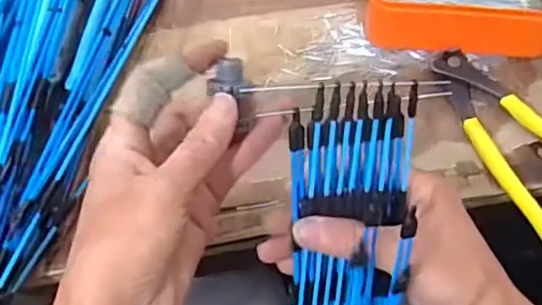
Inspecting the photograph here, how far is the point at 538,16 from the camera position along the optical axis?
0.430 metres

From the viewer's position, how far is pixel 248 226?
0.401 m

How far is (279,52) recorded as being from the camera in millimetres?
466

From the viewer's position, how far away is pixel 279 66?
459 millimetres

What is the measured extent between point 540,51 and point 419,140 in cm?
12.2

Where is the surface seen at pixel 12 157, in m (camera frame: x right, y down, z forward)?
(-0.146, 0.002, 0.389)

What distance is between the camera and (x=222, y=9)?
490 millimetres

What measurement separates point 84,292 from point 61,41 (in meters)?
0.210

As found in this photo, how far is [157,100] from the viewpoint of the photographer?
335 mm

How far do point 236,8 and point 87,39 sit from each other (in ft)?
0.373

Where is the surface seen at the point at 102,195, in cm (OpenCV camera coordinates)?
(-7.4, 1.9, 30.1)

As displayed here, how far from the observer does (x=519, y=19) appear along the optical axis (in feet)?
1.436

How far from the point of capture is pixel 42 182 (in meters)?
0.386

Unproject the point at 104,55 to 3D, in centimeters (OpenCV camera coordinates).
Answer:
(-10.9, -6.6, 44.2)

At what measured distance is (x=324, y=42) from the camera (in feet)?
1.536
